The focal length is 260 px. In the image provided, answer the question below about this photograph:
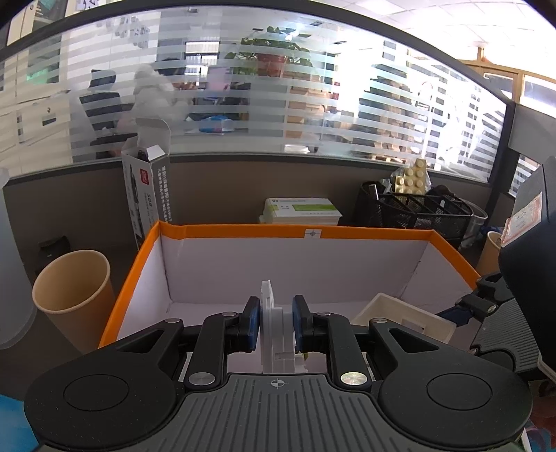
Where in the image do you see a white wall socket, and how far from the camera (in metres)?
(273,330), 0.113 metres

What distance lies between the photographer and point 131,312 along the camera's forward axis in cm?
14.7

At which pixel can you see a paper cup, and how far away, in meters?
[75,296], 0.183 meters

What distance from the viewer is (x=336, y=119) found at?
32.3cm

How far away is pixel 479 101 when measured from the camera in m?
0.335

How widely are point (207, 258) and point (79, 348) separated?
153 mm

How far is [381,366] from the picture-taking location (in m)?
0.073

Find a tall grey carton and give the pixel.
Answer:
(146, 195)

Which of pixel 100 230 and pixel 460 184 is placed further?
pixel 460 184

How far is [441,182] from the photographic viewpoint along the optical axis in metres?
0.410

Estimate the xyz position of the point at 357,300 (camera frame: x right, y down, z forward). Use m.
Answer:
(0.093, 0.072, 0.293)

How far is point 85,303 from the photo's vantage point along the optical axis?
13.9cm

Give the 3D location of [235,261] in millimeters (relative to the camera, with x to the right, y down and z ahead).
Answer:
(-41, 20, 236)

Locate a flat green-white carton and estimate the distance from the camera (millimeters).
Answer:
(301, 210), 337 millimeters

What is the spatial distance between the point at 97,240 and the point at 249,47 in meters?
0.339

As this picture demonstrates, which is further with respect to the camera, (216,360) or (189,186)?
(189,186)

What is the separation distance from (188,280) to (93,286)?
0.096 metres

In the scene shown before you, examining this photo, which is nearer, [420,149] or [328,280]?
[328,280]

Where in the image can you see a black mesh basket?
[417,212]

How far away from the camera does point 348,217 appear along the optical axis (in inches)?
15.65

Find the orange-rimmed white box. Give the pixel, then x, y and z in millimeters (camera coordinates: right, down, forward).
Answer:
[243,231], at (-31, -7, 222)

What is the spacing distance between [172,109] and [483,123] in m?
0.558

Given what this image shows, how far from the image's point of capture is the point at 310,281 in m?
0.265
